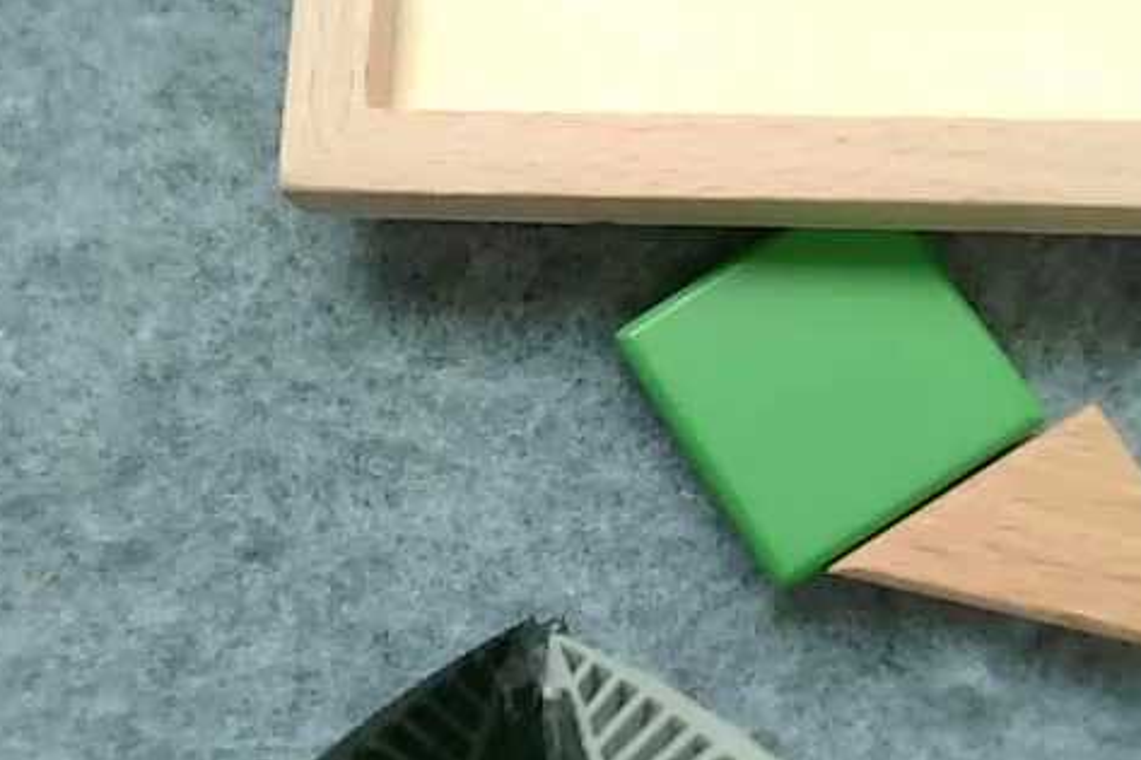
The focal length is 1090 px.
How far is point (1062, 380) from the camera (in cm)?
12.9
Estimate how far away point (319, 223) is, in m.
0.14
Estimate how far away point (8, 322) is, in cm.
14.2
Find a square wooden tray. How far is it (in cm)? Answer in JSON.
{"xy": [1134, 73], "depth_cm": 12.7}
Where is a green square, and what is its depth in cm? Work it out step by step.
Position in the image: (828, 380)
Edge pixels: (696, 465), (958, 297)
Span in pixels = √((958 − 696)² + (465 − 297)²) = 311 px
Physical span ≈ 3.5 cm
Depth = focal length × physical span / span in pixels = 1090 × 3.5 / 311 = 12.3 cm
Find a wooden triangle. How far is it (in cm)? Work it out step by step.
Position in the image: (1060, 532)
Edge pixels: (1047, 620), (1095, 408)
Span in pixels = √((1095 − 1047)² + (620 − 408)²) = 217 px
Physical span ≈ 2.4 cm
Depth = focal length × physical span / span in pixels = 1090 × 2.4 / 217 = 12.1 cm
